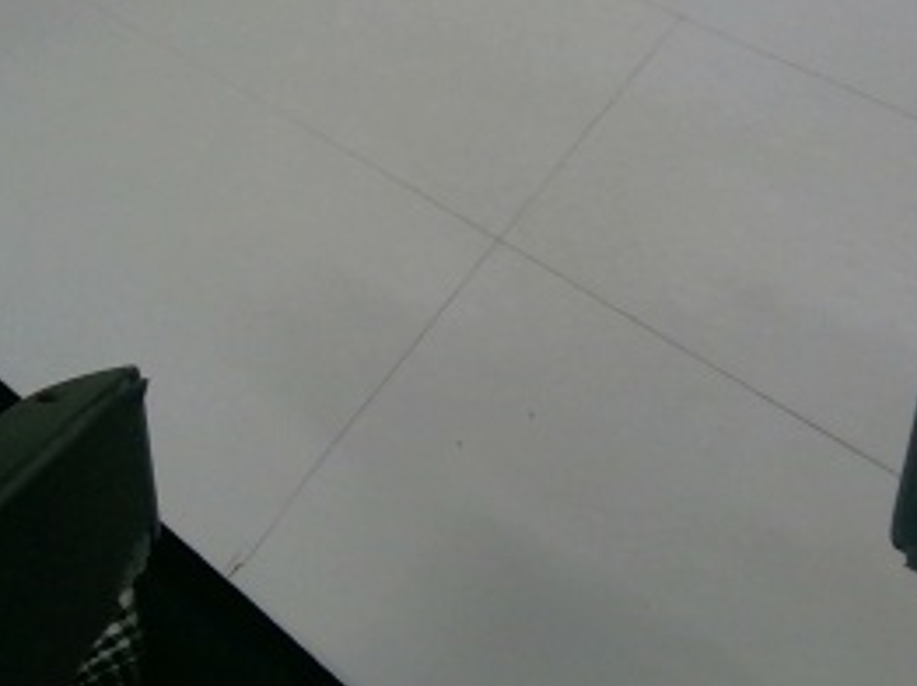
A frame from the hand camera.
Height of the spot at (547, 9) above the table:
0 inches
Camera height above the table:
7 inches
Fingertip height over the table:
3 inches
